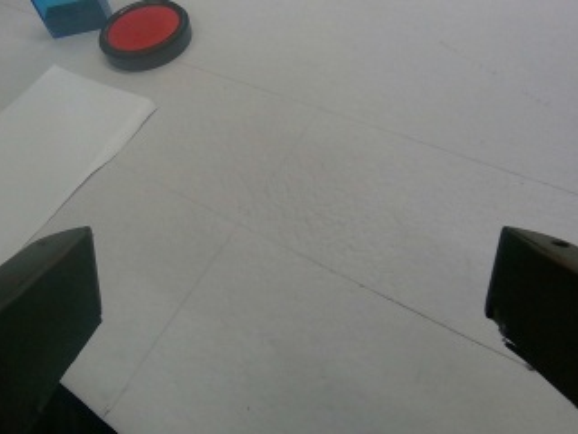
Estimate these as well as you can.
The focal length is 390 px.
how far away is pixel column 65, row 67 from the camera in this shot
Pixel column 65, row 67 sits about 11.2 inches away.
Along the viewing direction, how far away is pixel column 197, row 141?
Pixel column 197, row 141 sits about 9.3 inches away.
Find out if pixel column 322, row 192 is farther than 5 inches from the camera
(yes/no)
yes
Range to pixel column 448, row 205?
Roughly 8.0 inches from the viewpoint.
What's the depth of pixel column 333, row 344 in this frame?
Looks like 6.8 inches.
